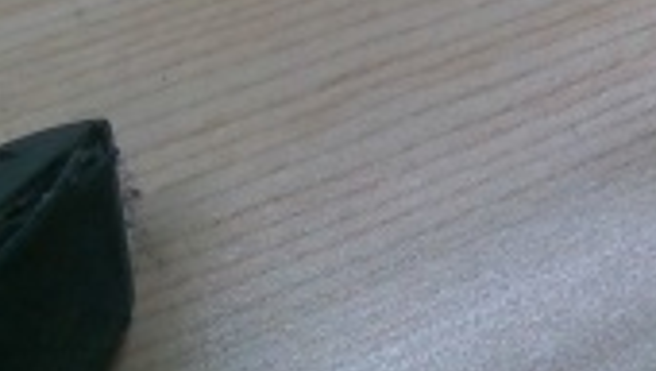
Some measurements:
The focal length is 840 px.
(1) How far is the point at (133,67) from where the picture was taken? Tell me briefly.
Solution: Maybe 4.5 inches.
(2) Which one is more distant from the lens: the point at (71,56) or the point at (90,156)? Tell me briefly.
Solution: The point at (71,56), it's more distant.
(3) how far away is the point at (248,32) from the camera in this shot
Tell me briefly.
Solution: Depth: 4.5 inches.
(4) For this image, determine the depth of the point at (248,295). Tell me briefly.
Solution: 4.0 inches.
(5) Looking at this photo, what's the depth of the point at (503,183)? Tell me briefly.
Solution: Roughly 4.0 inches from the viewpoint.
